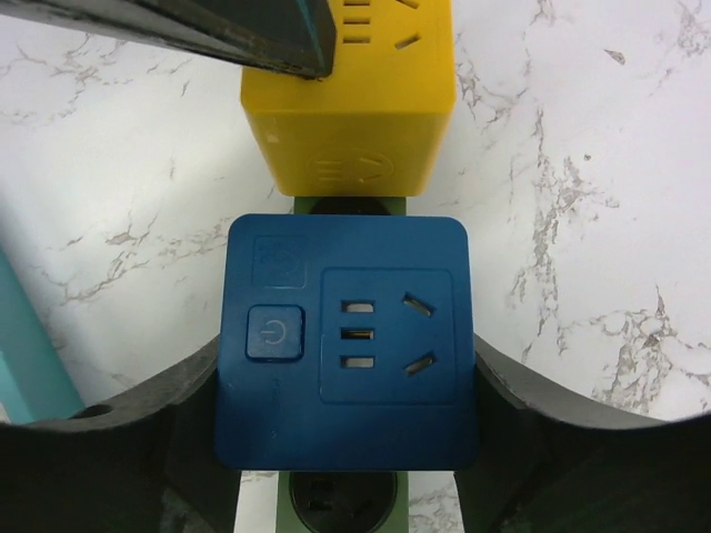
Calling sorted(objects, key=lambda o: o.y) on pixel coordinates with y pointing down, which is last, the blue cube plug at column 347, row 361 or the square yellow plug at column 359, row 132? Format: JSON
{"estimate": "the blue cube plug"}
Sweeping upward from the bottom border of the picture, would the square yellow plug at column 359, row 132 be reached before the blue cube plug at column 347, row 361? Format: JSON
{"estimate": "no"}
